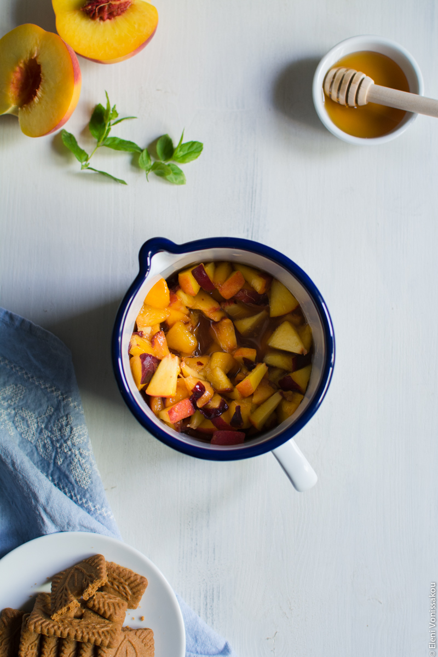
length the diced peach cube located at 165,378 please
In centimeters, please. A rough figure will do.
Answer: Somewhere around 3cm.
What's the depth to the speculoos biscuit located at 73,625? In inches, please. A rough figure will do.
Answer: The depth is 18in.
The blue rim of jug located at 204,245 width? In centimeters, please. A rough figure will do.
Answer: 13cm, roughly.
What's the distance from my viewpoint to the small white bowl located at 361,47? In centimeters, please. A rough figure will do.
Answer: Somewhere near 50cm.
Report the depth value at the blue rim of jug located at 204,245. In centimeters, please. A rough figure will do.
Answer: 41cm from the camera.
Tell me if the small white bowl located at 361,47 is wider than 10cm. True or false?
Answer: false
